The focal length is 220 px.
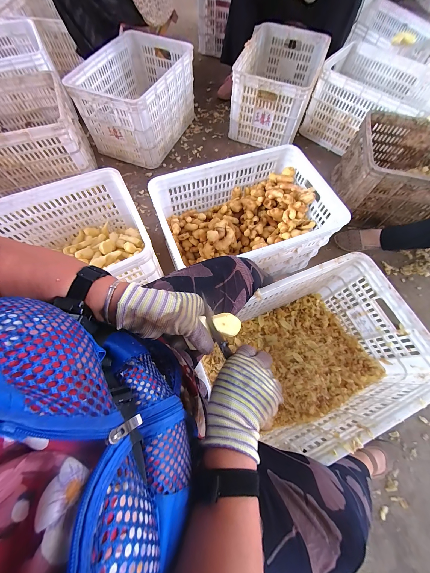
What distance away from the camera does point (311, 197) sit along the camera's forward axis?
0.703m

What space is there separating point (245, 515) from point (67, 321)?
252mm

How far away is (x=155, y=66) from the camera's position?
109.4 cm

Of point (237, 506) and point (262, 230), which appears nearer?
point (237, 506)

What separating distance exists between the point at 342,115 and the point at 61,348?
1.428m

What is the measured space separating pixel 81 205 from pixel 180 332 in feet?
2.261

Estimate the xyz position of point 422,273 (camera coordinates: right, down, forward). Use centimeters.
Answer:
(83.4, -5.1, 86.6)

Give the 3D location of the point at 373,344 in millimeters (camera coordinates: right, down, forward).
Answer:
(469, 172, 639)

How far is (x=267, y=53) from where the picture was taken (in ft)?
3.899

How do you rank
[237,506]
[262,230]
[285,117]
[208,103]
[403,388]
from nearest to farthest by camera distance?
[237,506] < [403,388] < [262,230] < [285,117] < [208,103]

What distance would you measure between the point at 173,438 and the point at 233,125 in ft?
4.331

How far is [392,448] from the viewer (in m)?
0.603

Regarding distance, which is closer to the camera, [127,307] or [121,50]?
[127,307]

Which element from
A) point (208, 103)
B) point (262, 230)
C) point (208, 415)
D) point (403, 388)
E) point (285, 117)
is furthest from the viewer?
point (208, 103)

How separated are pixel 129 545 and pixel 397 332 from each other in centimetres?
66.6

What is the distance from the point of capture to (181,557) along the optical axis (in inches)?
7.86

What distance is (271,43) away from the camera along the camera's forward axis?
1.149 meters

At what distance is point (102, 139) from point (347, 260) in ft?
3.787

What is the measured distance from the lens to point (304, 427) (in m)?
0.546

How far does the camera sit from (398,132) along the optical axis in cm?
88.7

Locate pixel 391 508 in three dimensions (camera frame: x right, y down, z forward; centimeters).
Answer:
(48.2, 60.6, 58.8)

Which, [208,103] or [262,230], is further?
[208,103]

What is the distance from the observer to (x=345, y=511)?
312mm
